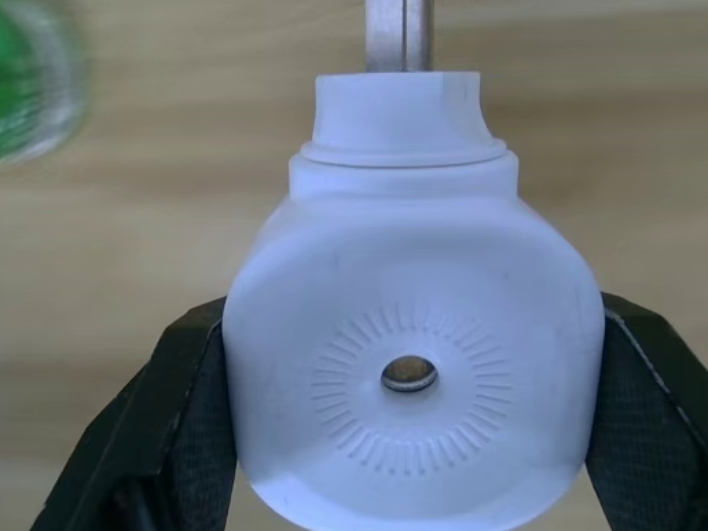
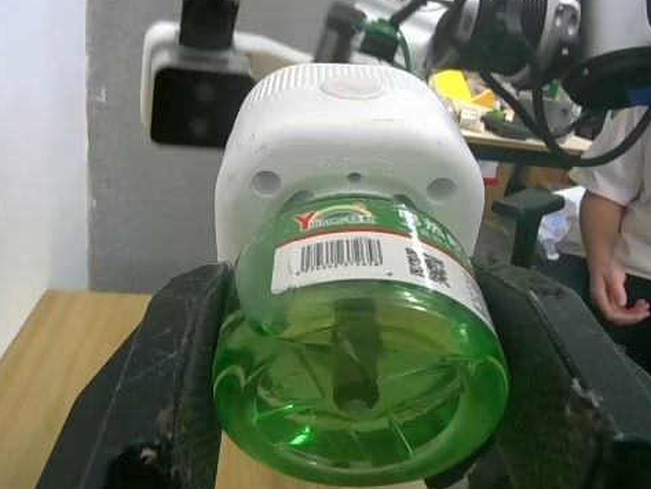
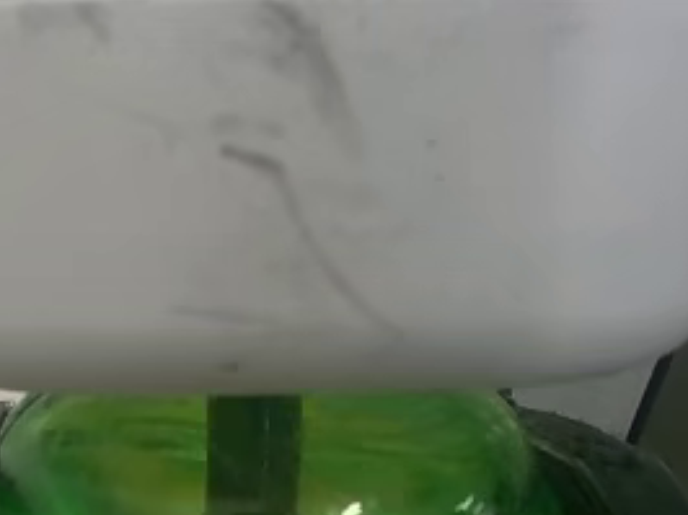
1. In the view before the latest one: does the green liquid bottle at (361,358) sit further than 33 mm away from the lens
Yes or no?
yes
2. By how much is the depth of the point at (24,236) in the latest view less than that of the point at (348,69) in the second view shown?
64 mm
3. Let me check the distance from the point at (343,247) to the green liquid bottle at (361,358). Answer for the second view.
15 mm
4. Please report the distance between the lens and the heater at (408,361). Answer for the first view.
85 mm
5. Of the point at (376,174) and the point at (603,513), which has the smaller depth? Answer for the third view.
the point at (376,174)
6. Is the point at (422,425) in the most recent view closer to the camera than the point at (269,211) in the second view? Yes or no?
yes
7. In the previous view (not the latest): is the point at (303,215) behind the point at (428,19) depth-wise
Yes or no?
no
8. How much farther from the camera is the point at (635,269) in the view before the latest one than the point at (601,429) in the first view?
884 mm
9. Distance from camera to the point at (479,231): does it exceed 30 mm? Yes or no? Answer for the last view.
yes
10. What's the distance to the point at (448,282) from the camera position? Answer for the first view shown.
77 mm
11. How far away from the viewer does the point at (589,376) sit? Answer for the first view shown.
82 mm
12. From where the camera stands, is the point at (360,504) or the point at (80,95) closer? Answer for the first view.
the point at (360,504)
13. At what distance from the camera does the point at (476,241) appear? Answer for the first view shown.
74 mm
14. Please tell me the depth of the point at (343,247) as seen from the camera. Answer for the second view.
74 mm
